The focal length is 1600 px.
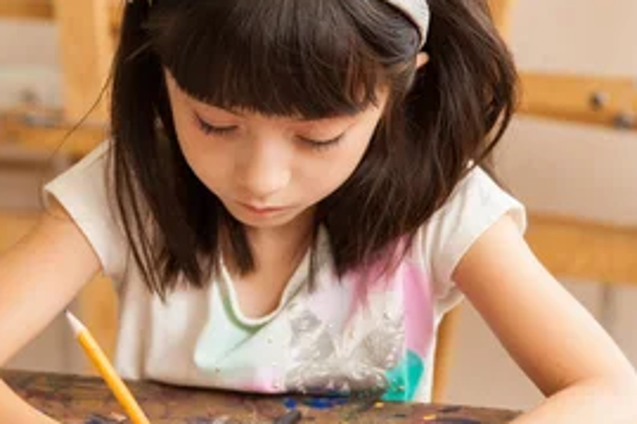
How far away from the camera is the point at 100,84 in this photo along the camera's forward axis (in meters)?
2.08

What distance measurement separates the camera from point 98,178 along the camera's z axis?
1.45 metres

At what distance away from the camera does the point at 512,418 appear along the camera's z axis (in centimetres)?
126

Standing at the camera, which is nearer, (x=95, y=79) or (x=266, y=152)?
(x=266, y=152)

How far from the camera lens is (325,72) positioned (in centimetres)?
118

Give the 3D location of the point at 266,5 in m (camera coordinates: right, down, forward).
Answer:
(-0.04, -0.15, 1.17)

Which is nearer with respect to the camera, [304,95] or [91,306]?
[304,95]

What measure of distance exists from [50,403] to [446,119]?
412mm

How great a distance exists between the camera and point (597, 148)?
2327mm

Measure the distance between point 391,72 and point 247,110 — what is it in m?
0.13

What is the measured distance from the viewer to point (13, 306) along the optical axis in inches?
54.0

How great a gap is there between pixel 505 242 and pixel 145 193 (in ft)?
1.05

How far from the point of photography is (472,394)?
2.47 m

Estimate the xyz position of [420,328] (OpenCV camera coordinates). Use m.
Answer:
(0.10, 0.11, 1.50)

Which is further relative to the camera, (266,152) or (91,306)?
(91,306)

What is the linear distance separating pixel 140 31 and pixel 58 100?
41.2 inches

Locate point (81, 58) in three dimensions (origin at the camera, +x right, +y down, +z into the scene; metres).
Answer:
(-0.31, -0.20, 2.10)

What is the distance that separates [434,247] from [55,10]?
0.89 m

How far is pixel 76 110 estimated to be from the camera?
83.0 inches

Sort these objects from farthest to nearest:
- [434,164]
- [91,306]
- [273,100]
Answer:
[91,306], [434,164], [273,100]

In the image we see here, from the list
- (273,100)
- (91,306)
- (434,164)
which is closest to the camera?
(273,100)

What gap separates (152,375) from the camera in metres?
1.45

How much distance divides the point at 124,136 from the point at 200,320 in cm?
20
